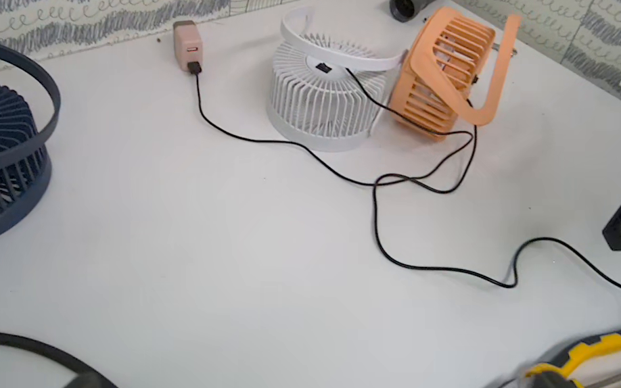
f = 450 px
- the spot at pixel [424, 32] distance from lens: 0.447 metres
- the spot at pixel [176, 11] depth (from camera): 0.618 metres
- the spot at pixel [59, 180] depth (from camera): 0.414 metres
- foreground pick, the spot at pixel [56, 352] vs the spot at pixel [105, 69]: The spot at pixel [56, 352]
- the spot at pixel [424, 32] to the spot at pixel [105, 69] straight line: 0.366 metres
